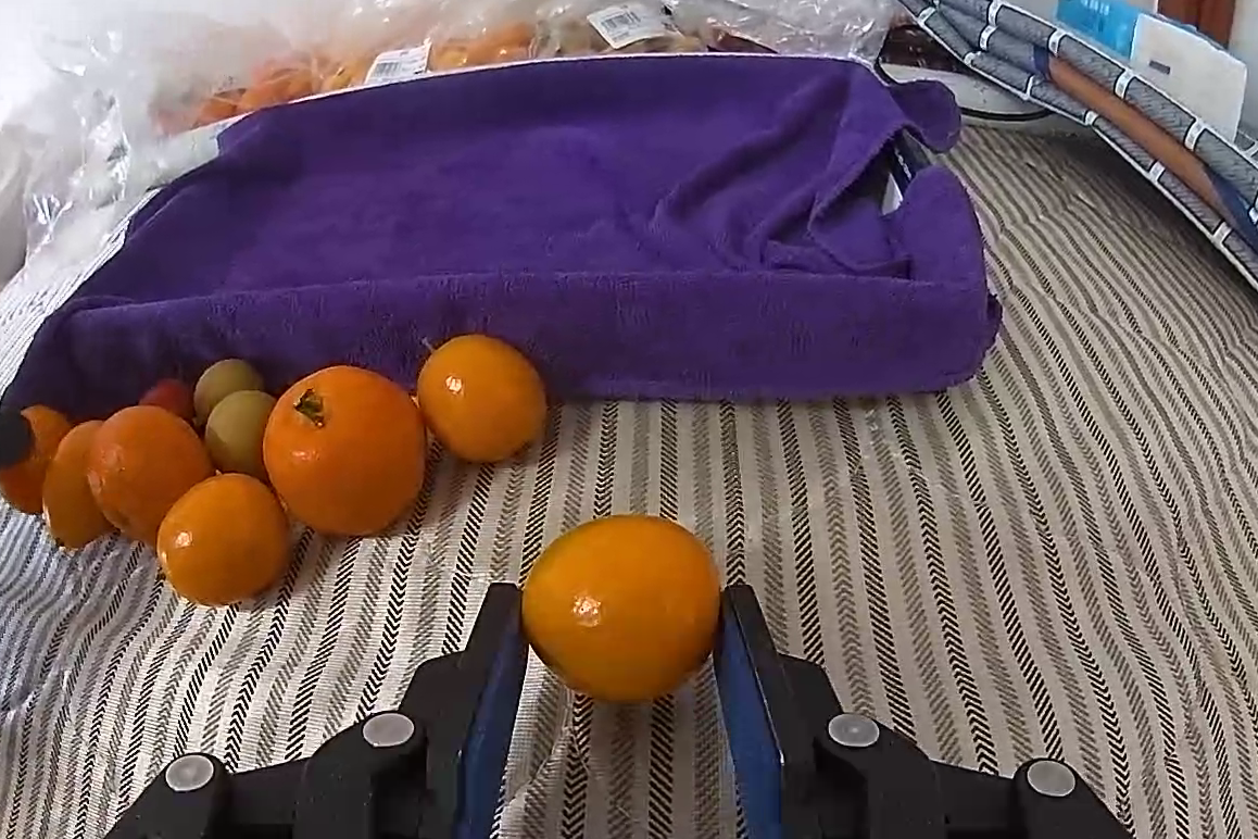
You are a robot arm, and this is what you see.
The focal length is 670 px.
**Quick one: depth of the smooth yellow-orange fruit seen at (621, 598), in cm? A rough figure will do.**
10

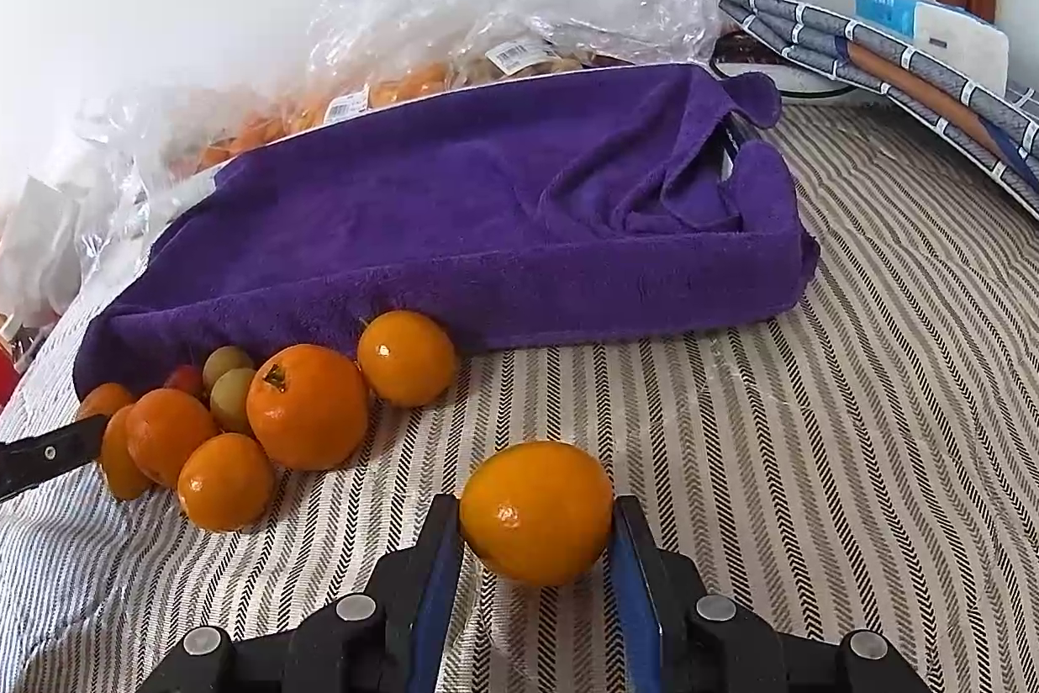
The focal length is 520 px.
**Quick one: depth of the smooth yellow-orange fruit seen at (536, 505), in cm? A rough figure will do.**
10

